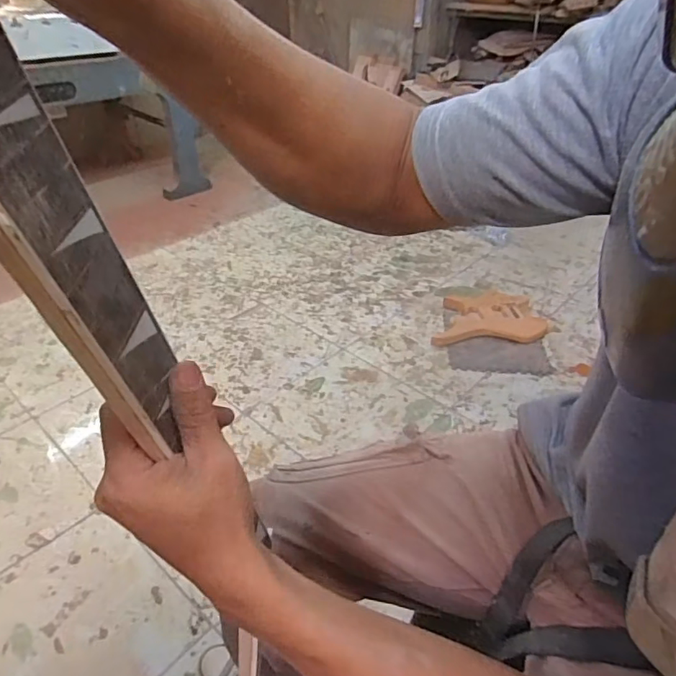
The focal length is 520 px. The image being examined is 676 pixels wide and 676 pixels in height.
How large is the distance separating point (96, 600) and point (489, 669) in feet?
3.110

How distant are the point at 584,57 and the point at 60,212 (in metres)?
0.259

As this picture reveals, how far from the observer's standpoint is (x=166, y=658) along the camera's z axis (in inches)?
36.91

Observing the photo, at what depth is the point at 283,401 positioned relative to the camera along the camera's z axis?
1468 millimetres

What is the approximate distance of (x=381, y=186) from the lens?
337 mm

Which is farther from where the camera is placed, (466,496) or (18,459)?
(18,459)

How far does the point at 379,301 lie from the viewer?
1882 millimetres

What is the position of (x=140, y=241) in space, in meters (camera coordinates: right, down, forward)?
(-0.826, -0.402, 2.193)

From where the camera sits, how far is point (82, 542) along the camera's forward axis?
1.125 metres

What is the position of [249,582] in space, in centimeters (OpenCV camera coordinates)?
(-5.1, 14.1, 30.1)

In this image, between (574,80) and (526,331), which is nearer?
(574,80)

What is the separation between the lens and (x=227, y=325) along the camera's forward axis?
175.8cm

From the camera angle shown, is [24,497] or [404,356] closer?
[24,497]

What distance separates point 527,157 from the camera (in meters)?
0.285

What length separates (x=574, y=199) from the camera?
295 millimetres

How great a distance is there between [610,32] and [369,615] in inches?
13.90

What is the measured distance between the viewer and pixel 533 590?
1.548 ft

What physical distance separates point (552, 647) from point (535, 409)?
0.221 meters

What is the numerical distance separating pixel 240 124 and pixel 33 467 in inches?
50.57

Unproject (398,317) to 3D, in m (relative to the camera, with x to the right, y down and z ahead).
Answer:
(0.208, -0.071, 1.805)

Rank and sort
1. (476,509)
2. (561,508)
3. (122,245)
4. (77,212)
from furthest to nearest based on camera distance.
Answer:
1. (122,245)
2. (476,509)
3. (561,508)
4. (77,212)

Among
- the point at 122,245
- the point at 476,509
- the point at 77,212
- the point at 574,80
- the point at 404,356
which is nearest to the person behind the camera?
the point at 77,212

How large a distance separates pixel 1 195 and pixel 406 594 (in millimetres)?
516
